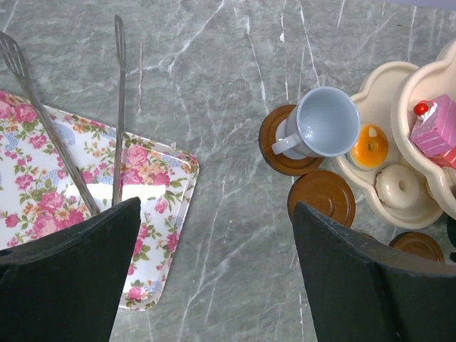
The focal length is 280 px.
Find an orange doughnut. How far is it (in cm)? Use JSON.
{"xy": [369, 152], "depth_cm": 42.0}
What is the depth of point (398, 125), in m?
0.321
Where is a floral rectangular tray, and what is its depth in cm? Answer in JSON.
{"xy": [41, 203], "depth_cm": 34.8}
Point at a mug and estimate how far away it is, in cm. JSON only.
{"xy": [322, 127], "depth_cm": 39.1}
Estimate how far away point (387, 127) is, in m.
0.467
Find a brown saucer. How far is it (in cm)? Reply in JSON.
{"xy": [322, 189], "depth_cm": 42.6}
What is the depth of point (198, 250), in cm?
38.6
